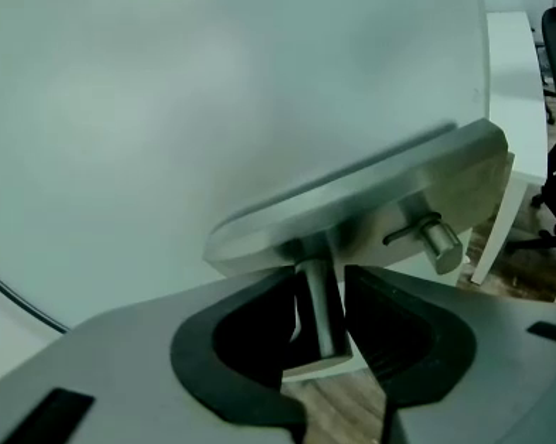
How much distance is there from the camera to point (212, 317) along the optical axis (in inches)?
2.65

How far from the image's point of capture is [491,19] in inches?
22.17

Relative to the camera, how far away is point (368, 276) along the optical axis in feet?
0.280

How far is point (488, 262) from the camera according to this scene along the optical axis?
0.590m

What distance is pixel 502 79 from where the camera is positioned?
35.8 cm

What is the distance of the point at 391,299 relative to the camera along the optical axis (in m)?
0.069

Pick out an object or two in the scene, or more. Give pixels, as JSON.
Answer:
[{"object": "glass door", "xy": [147, 17]}, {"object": "door handle", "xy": [347, 204]}]

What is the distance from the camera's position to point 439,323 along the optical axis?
52 millimetres
